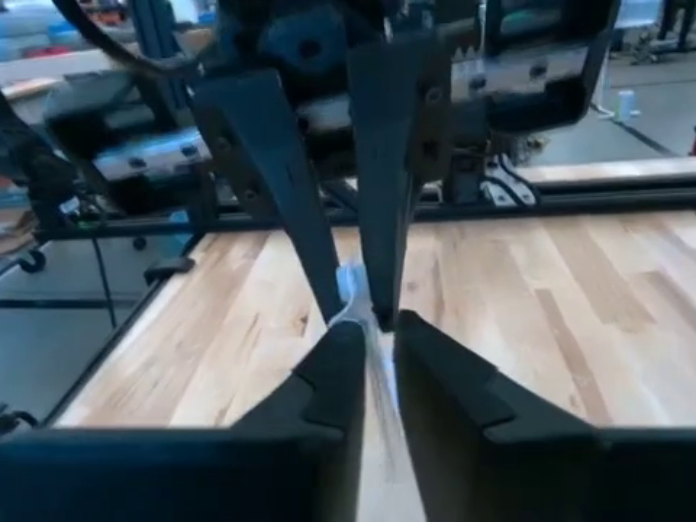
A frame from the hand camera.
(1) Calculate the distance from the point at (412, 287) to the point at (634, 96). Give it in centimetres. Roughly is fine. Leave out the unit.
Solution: 424
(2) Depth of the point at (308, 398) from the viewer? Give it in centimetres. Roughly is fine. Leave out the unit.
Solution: 7
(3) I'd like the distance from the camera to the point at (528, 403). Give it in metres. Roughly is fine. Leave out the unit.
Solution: 0.07
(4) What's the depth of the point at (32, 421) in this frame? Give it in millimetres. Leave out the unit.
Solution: 368
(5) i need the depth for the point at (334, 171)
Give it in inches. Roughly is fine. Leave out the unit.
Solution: 7
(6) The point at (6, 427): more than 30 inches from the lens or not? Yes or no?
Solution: no
